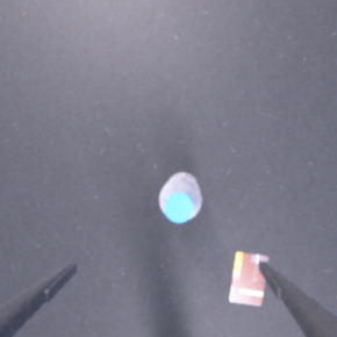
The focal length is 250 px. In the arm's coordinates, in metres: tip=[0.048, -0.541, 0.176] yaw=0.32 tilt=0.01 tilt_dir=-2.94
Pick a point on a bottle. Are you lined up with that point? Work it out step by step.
Bottle: at (180, 201)
Spot straight below the gripper: (178, 210)
Error right in the picture ≈ 0.003 m
Error up in the picture ≈ 0.009 m
Picture right, in the arm's axes = (cos(yaw), sin(yaw)) = (cos(0.32), sin(0.32)) = (0.949, 0.315)
Picture up, in the arm's axes = (-sin(yaw), cos(yaw)) = (-0.315, 0.949)
Move = error right · picture right + error up · picture up = 0.003 · (0.949, 0.315) + 0.009 · (-0.315, 0.949) = (0.000, 0.009) m
Goal = tip + move = (0.048, -0.541) + (0.000, 0.009) = (0.048, -0.532) m
Length of the move = √(0.000² + 0.009²) = 0.009 m
Lined up (within 0.02 m)? 0.009 < 0.02, so yes
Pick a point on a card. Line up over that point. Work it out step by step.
Card: at (248, 279)
Spot straight below the gripper: (178, 210)
Error right in the picture ≈ 0.109 m
Error up in the picture ≈ -0.154 m
Picture right, in the arm's axes = (cos(yaw), sin(yaw)) = (cos(0.32), sin(0.32)) = (0.949, 0.315)
Picture up, in the arm's axes = (-sin(yaw), cos(yaw)) = (-0.315, 0.949)
Move = error right · picture right + error up · picture up = 0.109 · (0.949, 0.315) + (-0.154) · (-0.315, 0.949) = (0.152, -0.112) m
Goal = tip + move = (0.048, -0.541) + (0.152, -0.112) = (0.200, -0.653) m
Length of the move = √(0.152² + (-0.112)²) = 0.189 m
Lined up already (within 0.02 m)? 0.189 ≥ 0.02, so no
